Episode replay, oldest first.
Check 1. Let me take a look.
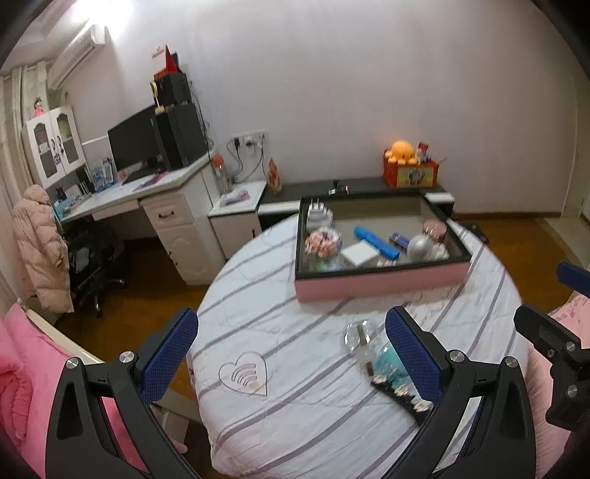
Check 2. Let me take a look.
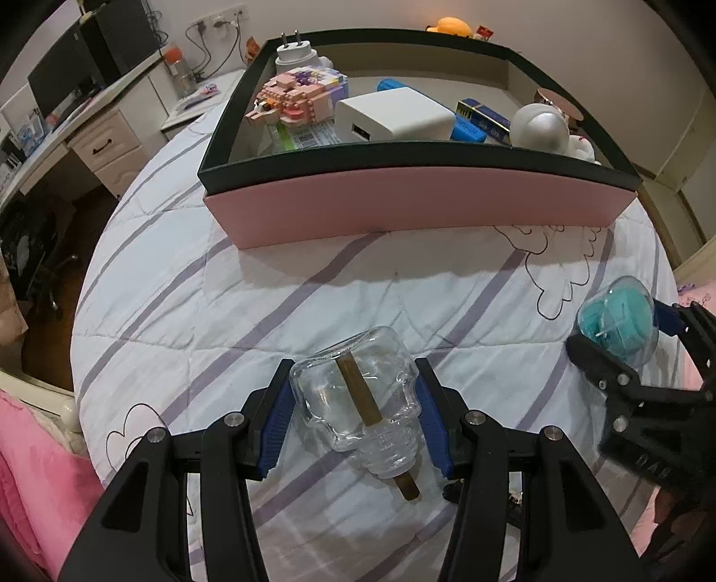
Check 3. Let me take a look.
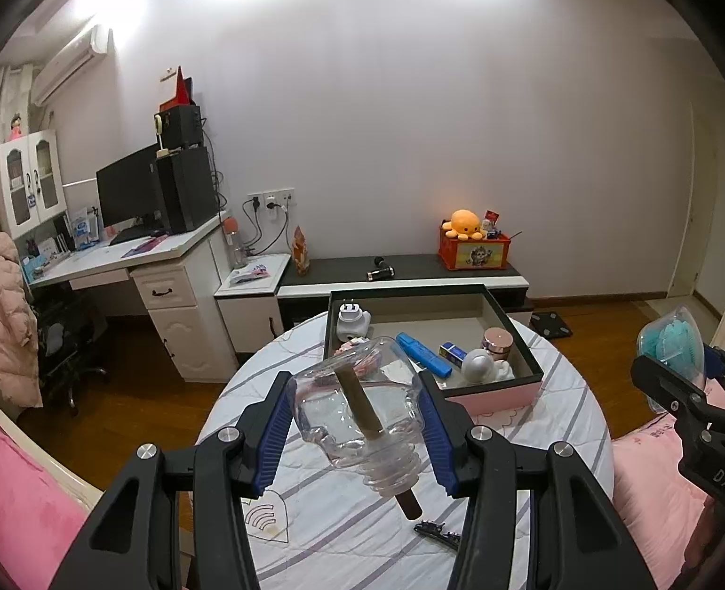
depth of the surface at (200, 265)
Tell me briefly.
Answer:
Estimated at 108 cm.
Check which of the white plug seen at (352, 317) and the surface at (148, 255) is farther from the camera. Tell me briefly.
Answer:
the surface at (148, 255)
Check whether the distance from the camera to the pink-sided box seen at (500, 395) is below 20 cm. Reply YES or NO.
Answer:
NO.
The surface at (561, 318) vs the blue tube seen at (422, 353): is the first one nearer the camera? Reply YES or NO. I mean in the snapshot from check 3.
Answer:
NO.
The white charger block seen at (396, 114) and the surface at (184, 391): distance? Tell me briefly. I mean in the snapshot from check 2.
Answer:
~17 cm
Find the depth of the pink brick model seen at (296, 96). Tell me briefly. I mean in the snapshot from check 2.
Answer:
Roughly 12 cm from the viewpoint.
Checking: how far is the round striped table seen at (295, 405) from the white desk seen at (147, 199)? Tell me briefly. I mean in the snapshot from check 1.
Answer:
Roughly 120 cm in a straight line.
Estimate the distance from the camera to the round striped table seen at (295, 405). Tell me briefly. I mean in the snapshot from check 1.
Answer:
It's 21 cm away.
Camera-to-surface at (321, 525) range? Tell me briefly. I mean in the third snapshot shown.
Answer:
About 22 cm from the camera.
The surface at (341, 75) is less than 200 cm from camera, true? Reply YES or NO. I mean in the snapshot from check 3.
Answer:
YES.
